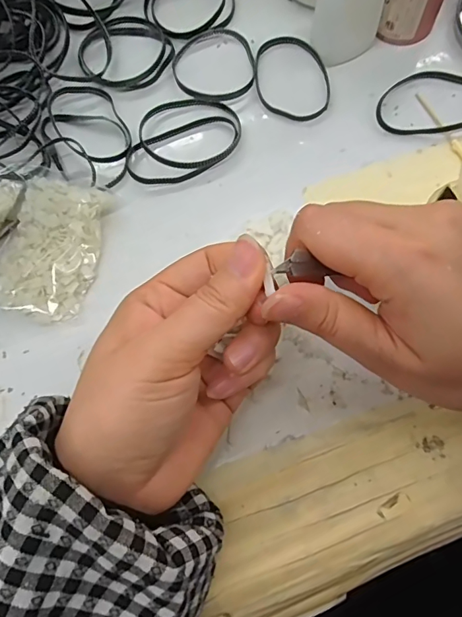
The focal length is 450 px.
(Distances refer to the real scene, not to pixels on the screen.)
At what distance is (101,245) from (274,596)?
0.205 m

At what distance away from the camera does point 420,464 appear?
0.226m

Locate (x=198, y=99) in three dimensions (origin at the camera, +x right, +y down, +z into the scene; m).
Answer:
(-0.021, -0.137, 0.296)

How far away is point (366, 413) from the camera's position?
0.236 metres

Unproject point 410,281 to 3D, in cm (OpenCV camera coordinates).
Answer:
(6.3, -1.0, 15.8)

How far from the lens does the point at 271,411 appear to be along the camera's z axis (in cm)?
23.8

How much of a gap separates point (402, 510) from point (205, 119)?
0.253 metres

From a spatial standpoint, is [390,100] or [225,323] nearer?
[225,323]

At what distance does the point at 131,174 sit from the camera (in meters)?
0.280

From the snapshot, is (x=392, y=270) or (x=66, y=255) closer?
(x=392, y=270)

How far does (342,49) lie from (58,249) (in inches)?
8.72

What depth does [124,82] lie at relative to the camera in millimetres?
306

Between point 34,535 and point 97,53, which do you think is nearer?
point 34,535

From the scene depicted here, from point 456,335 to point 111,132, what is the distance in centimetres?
24.1

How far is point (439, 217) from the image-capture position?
167 millimetres

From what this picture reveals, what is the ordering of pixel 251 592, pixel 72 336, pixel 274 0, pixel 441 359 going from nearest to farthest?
pixel 441 359, pixel 251 592, pixel 72 336, pixel 274 0

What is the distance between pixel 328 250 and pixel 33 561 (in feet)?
0.475

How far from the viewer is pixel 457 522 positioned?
0.716 feet

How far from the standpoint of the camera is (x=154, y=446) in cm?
16.1

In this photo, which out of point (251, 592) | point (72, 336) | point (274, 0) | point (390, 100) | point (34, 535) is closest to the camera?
point (34, 535)

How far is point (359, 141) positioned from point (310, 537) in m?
0.231

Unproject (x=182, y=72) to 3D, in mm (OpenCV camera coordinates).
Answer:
(-33, -160, 306)

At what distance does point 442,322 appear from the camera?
0.526ft
